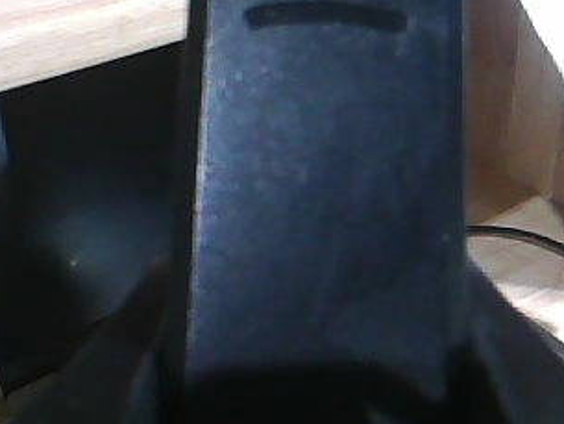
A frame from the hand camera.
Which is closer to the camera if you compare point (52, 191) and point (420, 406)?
point (420, 406)
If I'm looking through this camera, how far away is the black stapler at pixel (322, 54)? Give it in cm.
9.6
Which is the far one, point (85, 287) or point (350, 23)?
point (85, 287)
